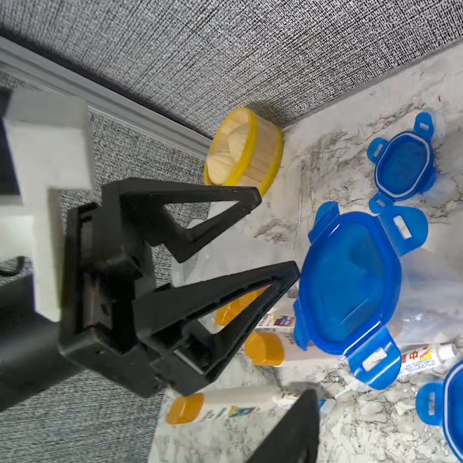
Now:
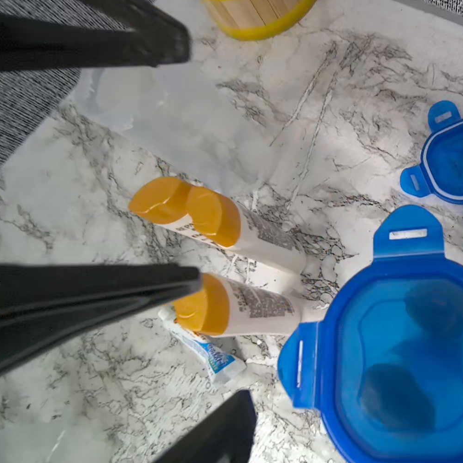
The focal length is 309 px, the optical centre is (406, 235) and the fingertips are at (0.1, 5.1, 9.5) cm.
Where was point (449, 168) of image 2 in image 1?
[398, 177]
